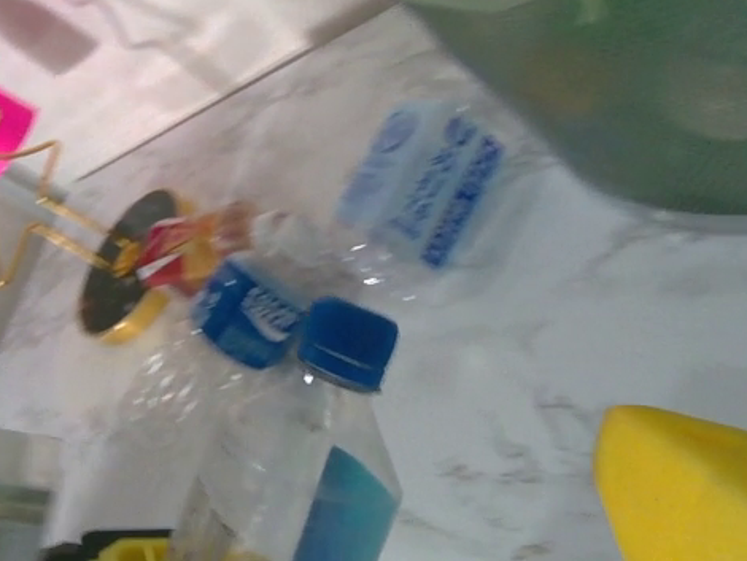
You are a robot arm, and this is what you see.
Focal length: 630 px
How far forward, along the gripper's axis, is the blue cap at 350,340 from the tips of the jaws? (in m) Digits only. 0.087
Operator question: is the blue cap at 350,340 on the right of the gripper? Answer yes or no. Yes.
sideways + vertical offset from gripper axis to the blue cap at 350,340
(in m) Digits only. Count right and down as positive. [0.019, 0.050]
